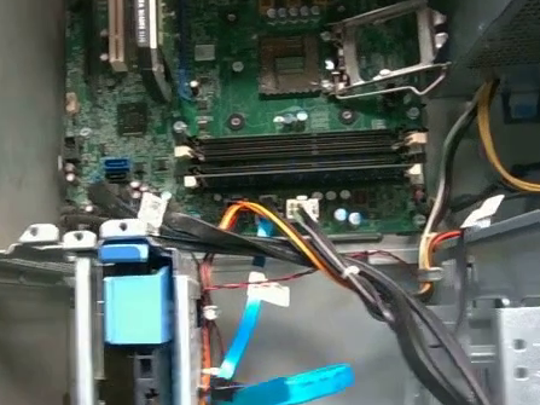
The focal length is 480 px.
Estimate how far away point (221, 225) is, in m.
0.285
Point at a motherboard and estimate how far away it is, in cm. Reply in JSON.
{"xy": [201, 100], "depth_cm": 33.3}
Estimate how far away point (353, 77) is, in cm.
31.9
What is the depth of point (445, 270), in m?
0.287
